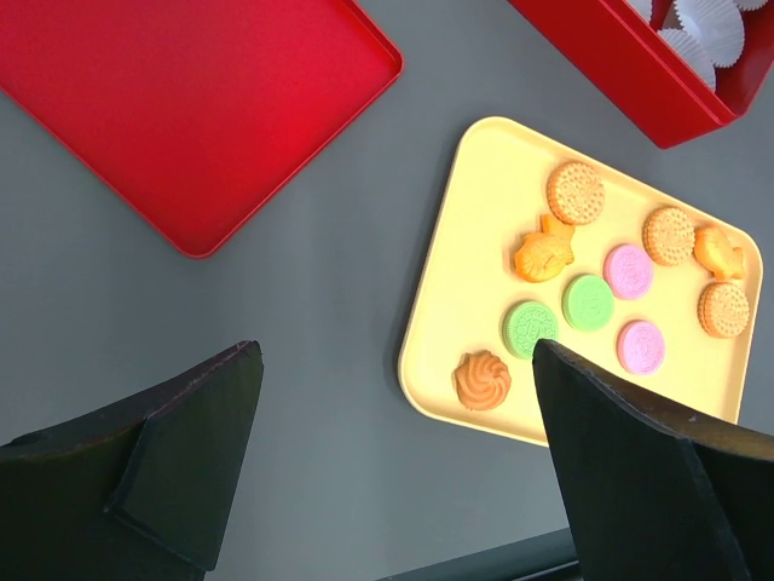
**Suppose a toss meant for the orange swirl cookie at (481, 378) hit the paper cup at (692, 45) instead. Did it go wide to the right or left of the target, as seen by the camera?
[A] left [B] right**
B

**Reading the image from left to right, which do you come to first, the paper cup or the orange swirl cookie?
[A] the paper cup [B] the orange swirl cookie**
B

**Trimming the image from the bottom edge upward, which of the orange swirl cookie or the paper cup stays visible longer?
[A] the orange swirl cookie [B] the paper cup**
B

